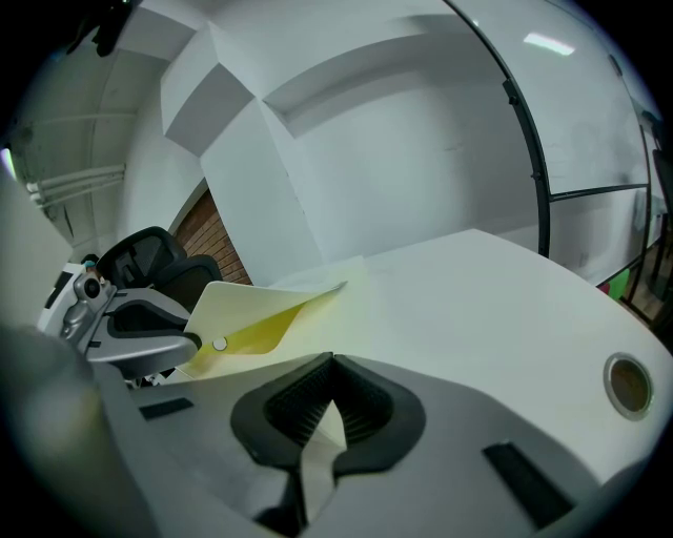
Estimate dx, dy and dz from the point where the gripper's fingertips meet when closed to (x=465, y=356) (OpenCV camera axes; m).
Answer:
(0.135, 0.030, 0.013)

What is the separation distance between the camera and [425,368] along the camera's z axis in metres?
0.131

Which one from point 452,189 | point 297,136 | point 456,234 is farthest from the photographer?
point 297,136

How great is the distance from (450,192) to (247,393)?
2.438ft

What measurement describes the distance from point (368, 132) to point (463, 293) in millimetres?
636

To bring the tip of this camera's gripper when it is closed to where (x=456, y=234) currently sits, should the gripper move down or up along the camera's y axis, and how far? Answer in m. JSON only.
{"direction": "up", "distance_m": 0.167}

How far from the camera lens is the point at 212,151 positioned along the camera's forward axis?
1.570 feet

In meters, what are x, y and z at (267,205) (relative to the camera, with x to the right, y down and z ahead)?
(-0.251, -0.246, 0.525)

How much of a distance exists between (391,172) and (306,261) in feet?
1.541

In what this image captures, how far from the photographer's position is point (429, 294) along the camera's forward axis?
23.0cm

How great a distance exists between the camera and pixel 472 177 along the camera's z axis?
17.34 inches

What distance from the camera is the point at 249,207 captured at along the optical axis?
1.792 feet

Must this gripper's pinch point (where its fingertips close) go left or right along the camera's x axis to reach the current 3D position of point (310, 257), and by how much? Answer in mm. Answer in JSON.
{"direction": "left", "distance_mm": 86}

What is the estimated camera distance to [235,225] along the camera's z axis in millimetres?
600

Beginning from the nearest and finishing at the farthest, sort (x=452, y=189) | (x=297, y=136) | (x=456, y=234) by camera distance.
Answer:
(x=456, y=234), (x=452, y=189), (x=297, y=136)

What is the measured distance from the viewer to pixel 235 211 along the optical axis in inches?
22.53

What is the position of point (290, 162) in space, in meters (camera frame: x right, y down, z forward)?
(-0.163, -0.396, 0.488)

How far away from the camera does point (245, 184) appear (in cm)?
51.0

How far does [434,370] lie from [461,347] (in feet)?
0.129

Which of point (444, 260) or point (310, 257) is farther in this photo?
point (310, 257)

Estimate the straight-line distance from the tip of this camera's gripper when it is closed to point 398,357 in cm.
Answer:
9.9

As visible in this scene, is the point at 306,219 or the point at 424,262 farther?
the point at 306,219

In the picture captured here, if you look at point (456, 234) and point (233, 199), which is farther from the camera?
point (233, 199)

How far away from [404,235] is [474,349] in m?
0.562

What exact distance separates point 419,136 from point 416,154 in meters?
0.076

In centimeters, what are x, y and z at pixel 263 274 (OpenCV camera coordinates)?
(-32.5, 0.9, 66.8)

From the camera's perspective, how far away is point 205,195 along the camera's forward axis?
77.6 centimetres
